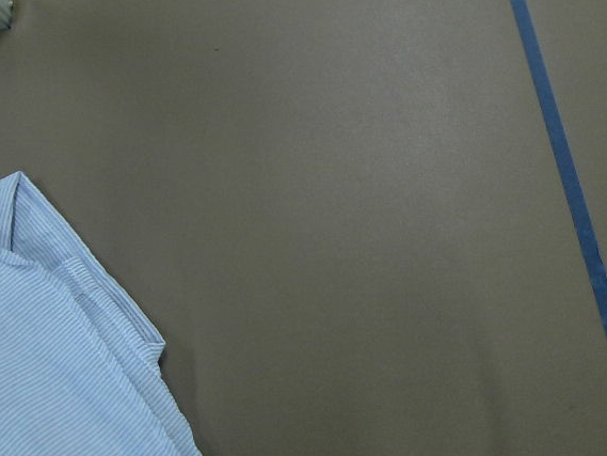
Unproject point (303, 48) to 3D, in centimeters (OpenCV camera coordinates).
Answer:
(0.0, -12.8, 35.0)

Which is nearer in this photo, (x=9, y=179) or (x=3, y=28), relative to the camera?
(x=9, y=179)

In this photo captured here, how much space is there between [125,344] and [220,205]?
104 mm

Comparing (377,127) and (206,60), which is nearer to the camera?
(377,127)

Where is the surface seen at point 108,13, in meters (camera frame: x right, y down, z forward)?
(-0.150, -0.165, 0.381)

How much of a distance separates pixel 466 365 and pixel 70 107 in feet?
1.055

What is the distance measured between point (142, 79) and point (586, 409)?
1.161 feet

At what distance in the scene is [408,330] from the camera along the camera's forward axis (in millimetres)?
289

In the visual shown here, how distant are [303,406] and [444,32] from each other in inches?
10.34

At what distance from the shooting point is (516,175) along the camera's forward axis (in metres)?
0.304

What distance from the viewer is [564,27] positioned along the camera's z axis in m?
0.326

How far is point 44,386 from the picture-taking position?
12.00 inches

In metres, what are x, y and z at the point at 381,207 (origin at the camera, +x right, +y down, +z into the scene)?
(0.049, -0.013, 0.311)

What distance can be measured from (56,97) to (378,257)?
26.3cm

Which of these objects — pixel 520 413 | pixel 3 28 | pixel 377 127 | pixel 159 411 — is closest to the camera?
pixel 520 413

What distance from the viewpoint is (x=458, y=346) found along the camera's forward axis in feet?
0.928

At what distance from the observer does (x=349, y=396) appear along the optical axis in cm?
28.3

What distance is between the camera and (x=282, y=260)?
0.310m

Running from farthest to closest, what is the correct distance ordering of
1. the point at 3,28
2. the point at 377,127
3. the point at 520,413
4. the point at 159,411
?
the point at 3,28 → the point at 377,127 → the point at 159,411 → the point at 520,413

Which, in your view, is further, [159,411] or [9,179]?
[9,179]

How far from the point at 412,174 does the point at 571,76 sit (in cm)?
12.4

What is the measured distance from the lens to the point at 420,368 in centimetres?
28.2

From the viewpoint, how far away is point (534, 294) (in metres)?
0.284
